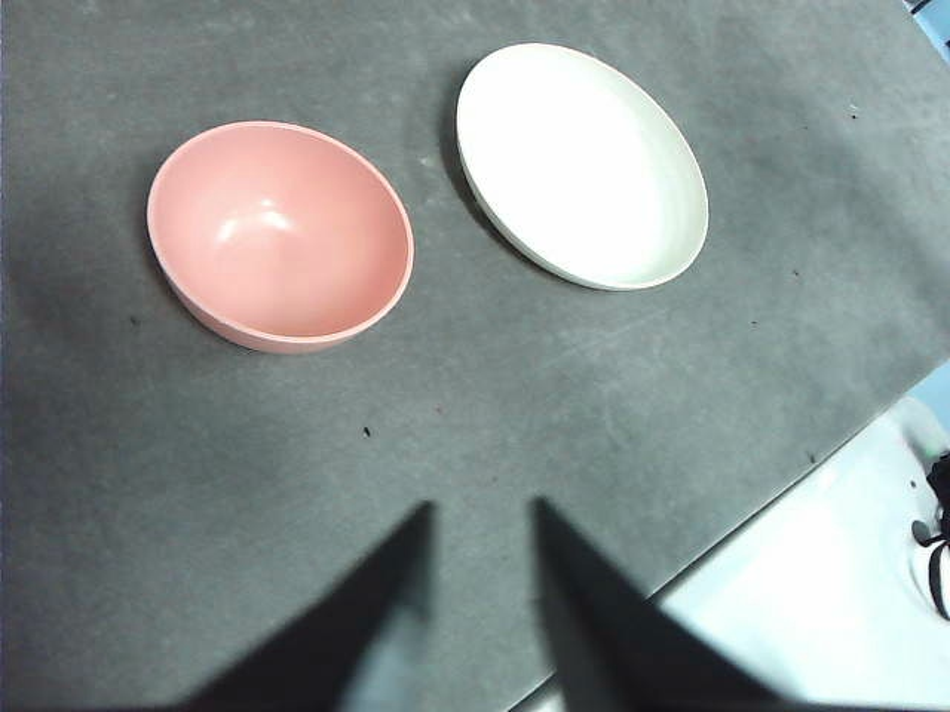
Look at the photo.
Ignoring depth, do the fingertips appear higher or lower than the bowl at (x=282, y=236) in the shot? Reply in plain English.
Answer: In the shot, the fingertips appear lower than the bowl at (x=282, y=236).
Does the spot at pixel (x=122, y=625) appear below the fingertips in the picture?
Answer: Yes.
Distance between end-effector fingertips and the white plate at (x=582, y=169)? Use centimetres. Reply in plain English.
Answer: The white plate at (x=582, y=169) lies roughly 41.6 centimetres from the fingertips.
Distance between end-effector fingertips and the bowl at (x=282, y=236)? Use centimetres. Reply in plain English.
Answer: The bowl at (x=282, y=236) lies roughly 28.7 centimetres from the fingertips.
